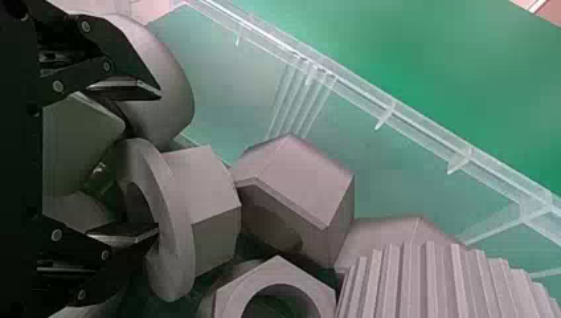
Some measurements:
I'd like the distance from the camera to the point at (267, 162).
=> Looks like 0.176 m.
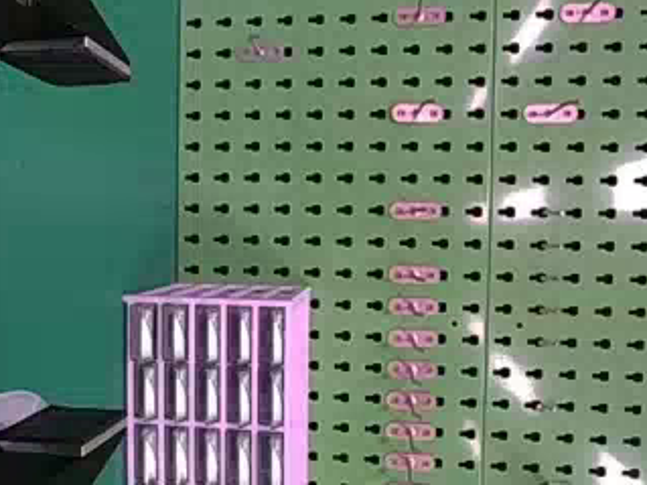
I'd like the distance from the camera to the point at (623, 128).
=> Looks like 0.639 m.
